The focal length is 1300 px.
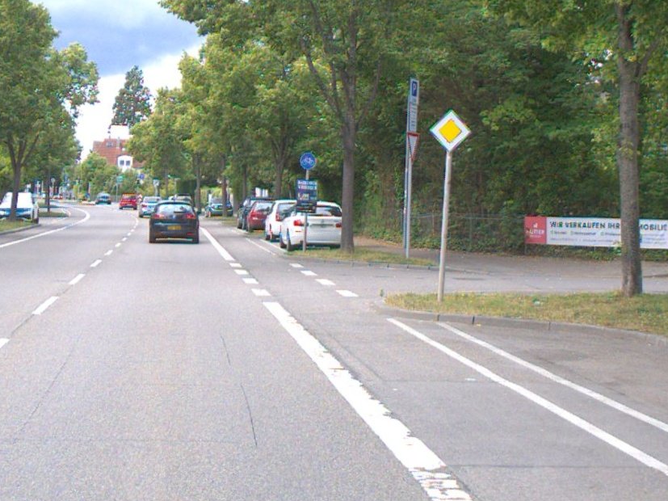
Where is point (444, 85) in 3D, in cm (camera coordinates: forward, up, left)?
(3997, 479, -335)

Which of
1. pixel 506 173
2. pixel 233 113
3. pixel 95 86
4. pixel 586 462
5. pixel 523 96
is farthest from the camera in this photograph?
pixel 95 86

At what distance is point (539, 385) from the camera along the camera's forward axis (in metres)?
11.3

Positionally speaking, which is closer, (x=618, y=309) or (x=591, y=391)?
(x=591, y=391)

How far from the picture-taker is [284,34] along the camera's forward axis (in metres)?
31.9

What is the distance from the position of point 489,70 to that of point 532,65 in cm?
224

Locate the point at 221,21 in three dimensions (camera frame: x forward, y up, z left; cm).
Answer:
(3208, 541, 278)

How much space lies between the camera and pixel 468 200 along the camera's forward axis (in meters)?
42.0

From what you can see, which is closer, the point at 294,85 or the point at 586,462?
the point at 586,462

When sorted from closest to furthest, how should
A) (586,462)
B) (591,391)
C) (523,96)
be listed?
(586,462), (591,391), (523,96)

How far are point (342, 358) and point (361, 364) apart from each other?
1.33 ft

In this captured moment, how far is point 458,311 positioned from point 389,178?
2795cm

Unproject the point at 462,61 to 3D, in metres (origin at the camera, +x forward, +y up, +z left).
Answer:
(34.40, 4.72, -3.34)

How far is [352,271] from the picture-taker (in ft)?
93.5

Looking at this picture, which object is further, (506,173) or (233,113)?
(233,113)

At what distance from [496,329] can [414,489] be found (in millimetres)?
9324

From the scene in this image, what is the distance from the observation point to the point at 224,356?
507 inches

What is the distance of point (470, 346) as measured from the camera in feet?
46.7

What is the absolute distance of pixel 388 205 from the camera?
1833 inches

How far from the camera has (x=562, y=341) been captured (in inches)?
590

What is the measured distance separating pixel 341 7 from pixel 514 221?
8.48 metres

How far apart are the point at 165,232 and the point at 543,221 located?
45.0ft

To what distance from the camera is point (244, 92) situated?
5234 cm
